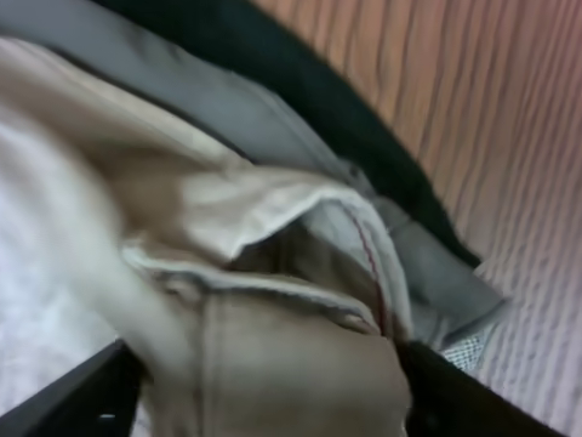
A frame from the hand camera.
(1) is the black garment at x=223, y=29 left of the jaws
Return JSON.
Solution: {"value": true}
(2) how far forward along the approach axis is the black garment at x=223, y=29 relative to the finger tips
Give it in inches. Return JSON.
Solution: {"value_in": 2.8}
